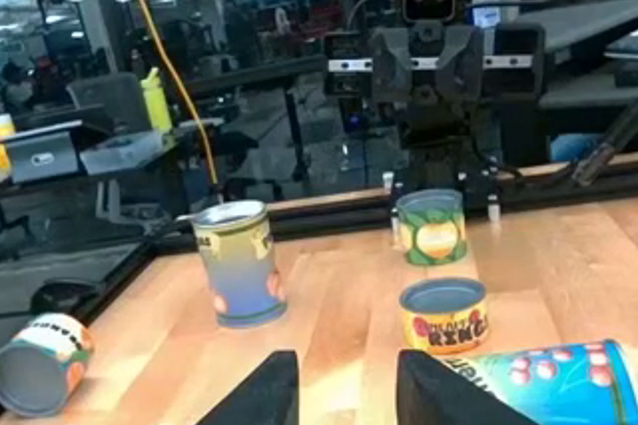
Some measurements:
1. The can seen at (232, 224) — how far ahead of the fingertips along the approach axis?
0.427 metres forward.
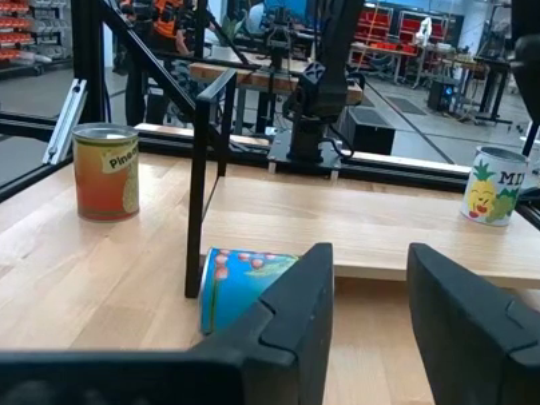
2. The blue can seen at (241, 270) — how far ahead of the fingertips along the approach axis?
0.194 metres forward.
